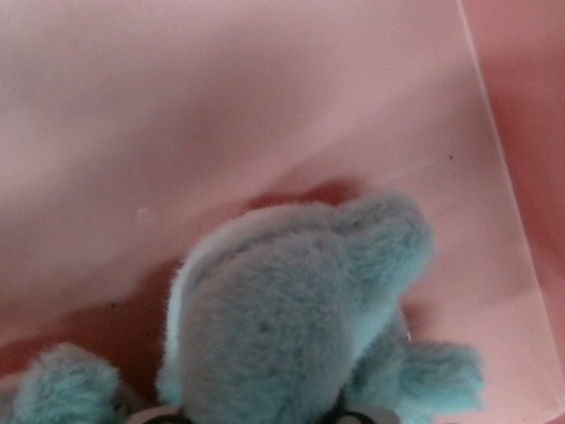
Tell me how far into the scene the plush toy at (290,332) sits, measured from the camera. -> approx. 12.8 cm
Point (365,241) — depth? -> approx. 15.2 cm
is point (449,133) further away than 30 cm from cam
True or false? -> false
